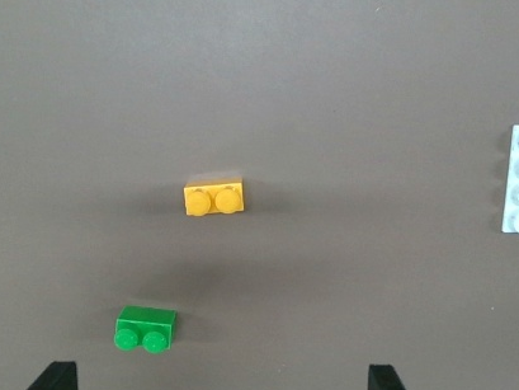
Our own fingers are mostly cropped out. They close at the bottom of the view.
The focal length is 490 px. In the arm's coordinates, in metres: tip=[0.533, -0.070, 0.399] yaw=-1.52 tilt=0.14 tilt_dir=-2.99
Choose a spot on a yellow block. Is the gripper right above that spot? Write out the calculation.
Yellow block: at (206, 196)
Spot straight below the gripper: (242, 164)
Offset right in the image: about -0.037 m
Offset up in the image: about -0.026 m
Image right, in the arm's axes = (cos(yaw), sin(yaw)) = (cos(-1.52), sin(-1.52)) = (0.051, -0.999)
Image up, in the arm's axes = (-sin(yaw), cos(yaw)) = (0.999, 0.051)
Move = offset right * image right + offset up * image up = -0.037 * (0.051, -0.999) + (-0.026) * (0.999, 0.051) = (-0.028, 0.036) m
New position = tip + move = (0.533, -0.070) + (-0.028, 0.036) = (0.505, -0.034) m
Distance to move = sqrt((-0.028)^2 + 0.036^2) = 0.046 m
Lined up (within 0.02 m)? 0.046 >= 0.02, so no
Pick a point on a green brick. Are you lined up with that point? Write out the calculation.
Green brick: at (141, 325)
Spot straight below the gripper: (242, 164)
Offset right in the image: about -0.117 m
Offset up in the image: about -0.174 m
Image right, in the arm's axes = (cos(yaw), sin(yaw)) = (cos(-1.52), sin(-1.52)) = (0.051, -0.999)
Image up, in the arm's axes = (-sin(yaw), cos(yaw)) = (0.999, 0.051)
Move = offset right * image right + offset up * image up = -0.117 * (0.051, -0.999) + (-0.174) * (0.999, 0.051) = (-0.180, 0.108) m
New position = tip + move = (0.533, -0.070) + (-0.180, 0.108) = (0.353, 0.038) m
Distance to move = sqrt((-0.180)^2 + 0.108^2) = 0.210 m
Lined up (within 0.02 m)? 0.210 >= 0.02, so no
